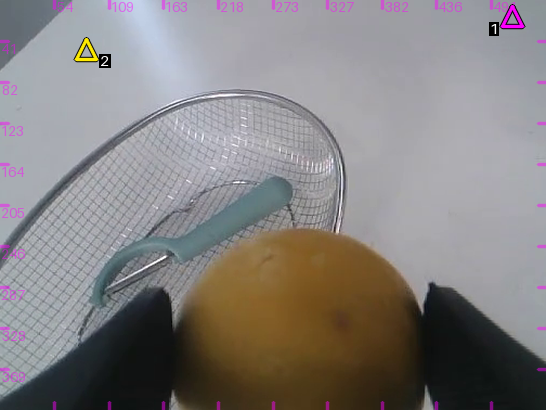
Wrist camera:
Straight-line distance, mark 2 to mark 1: 43.5 cm.
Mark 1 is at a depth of 48.8 cm.
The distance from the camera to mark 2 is 58.0 cm.
